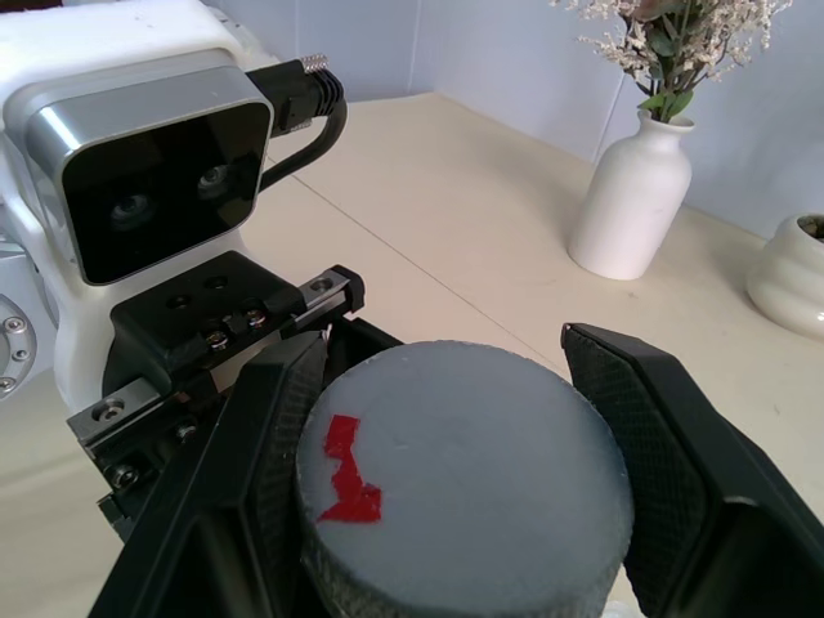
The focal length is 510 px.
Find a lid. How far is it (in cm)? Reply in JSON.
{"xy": [471, 495], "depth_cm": 6.7}
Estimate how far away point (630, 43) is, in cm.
34.3
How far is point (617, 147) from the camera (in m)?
0.429
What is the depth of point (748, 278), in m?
0.457
